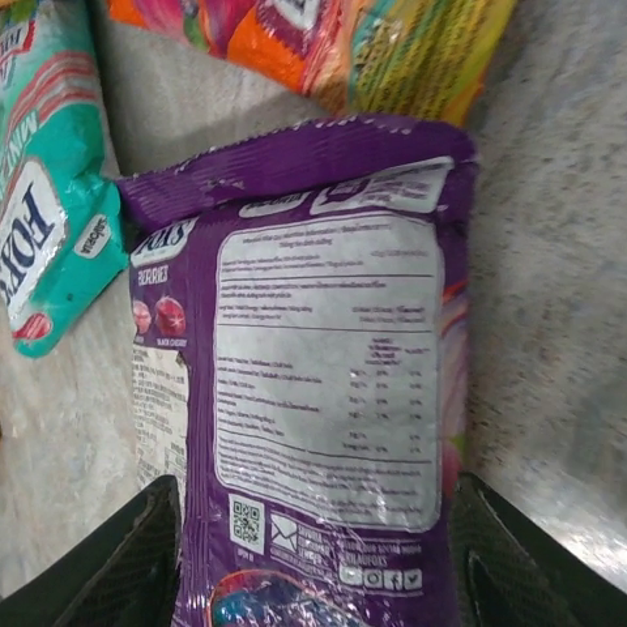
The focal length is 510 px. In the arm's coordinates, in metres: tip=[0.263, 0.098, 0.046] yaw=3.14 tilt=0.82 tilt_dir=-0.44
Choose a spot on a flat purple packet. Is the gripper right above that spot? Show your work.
Flat purple packet: at (327, 367)
Spot straight below the gripper: (335, 491)
Error right in the picture ~ -0.004 m
Error up in the picture ~ 0.024 m
Picture right, in the arm's axes = (cos(yaw), sin(yaw)) = (cos(3.14), sin(3.14)) = (-1.000, 0.002)
Picture up, in the arm's axes = (-sin(yaw), cos(yaw)) = (-0.002, -1.000)
Move = error right * picture right + error up * picture up = -0.004 * (-1.000, 0.002) + 0.024 * (-0.002, -1.000) = (0.004, -0.024) m
Goal = tip + move = (0.263, 0.098) + (0.004, -0.024) = (0.267, 0.074) m
Distance to move = sqrt(0.004**2 + (-0.024)**2) = 0.024 m
Lined up (within 0.02 m)? 0.024 >= 0.02, so no
